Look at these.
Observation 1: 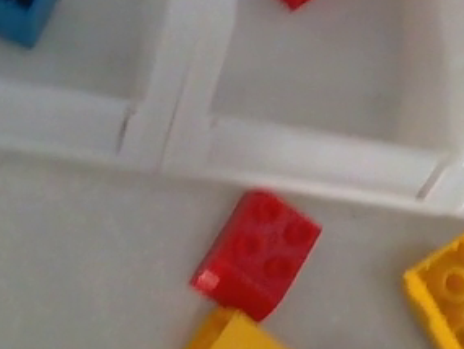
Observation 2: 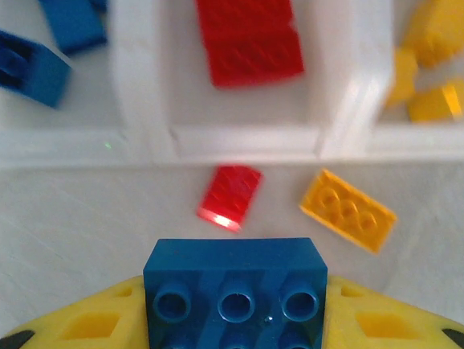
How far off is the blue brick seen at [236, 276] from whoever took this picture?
79 mm
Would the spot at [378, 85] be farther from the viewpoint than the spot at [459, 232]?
no
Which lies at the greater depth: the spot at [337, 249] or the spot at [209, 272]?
the spot at [337, 249]
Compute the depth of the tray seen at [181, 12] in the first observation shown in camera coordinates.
199 mm
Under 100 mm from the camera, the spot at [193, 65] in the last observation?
no
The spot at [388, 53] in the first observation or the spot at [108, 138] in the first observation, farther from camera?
the spot at [388, 53] in the first observation
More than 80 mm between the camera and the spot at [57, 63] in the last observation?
yes
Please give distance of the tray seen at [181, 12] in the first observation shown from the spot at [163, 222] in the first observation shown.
98 mm
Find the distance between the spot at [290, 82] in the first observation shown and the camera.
289 mm
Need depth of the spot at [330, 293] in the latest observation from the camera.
78 mm
